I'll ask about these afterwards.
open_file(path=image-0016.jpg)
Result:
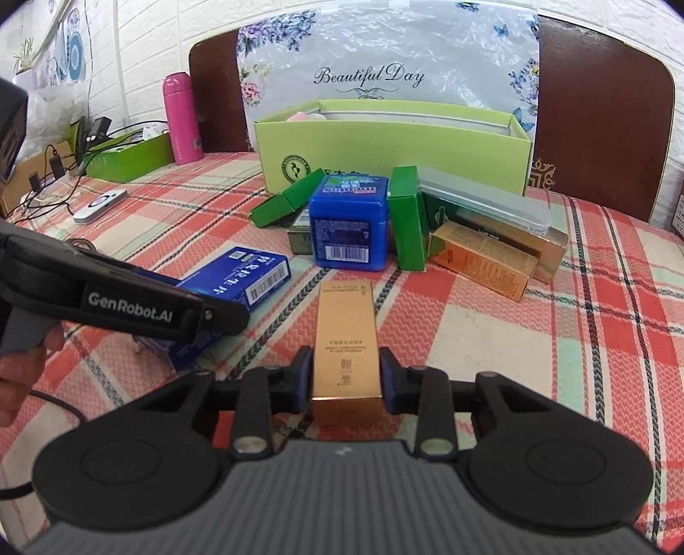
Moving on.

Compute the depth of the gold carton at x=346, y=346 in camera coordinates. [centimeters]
about 13.3cm
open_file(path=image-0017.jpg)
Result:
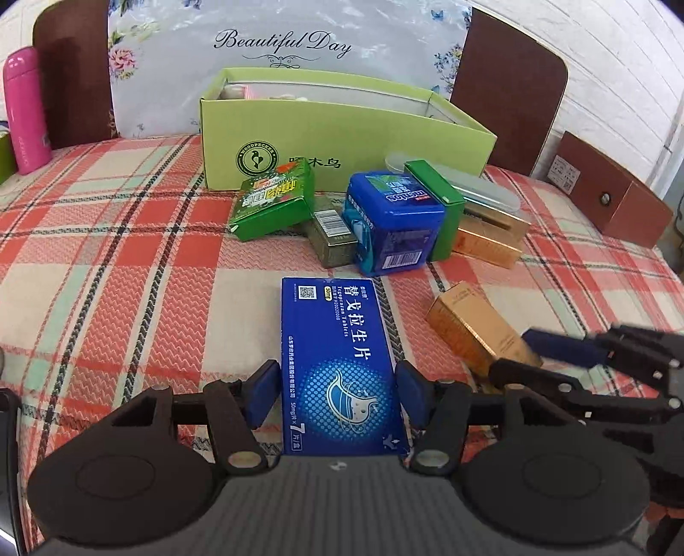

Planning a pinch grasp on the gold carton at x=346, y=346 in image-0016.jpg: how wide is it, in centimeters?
about 2.7cm
